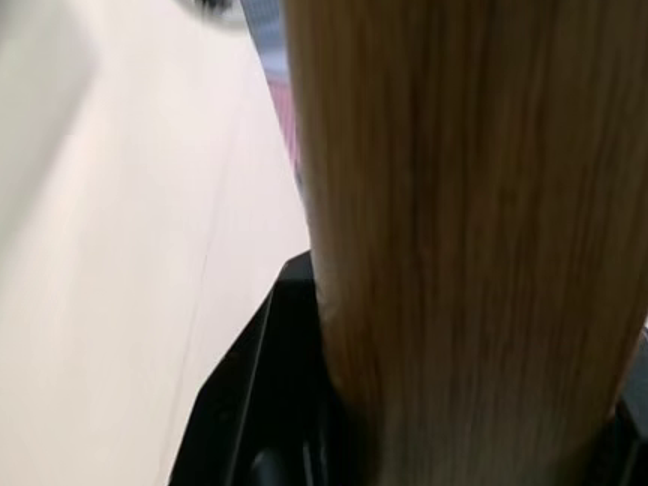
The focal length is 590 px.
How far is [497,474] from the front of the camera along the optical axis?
0.066 m

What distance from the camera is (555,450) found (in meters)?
0.063

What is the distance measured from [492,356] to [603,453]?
0.018m

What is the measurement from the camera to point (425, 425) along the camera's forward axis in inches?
2.47

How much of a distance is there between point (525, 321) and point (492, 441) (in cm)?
1.6

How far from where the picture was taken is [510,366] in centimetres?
5.7

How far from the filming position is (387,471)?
0.226 feet

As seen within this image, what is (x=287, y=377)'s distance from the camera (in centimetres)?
6.4

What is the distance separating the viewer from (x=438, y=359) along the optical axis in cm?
5.7

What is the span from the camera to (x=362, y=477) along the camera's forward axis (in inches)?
2.83

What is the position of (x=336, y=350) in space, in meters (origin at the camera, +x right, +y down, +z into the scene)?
(0.001, 0.011, 0.062)

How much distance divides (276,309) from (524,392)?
3.1cm

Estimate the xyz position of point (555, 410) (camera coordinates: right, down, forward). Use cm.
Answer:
(2.4, 1.7, 6.0)

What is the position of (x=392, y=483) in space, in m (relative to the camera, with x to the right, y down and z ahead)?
(0.008, 0.028, 0.070)

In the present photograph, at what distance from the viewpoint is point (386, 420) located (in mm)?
63

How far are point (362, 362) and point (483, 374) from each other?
0.012 metres
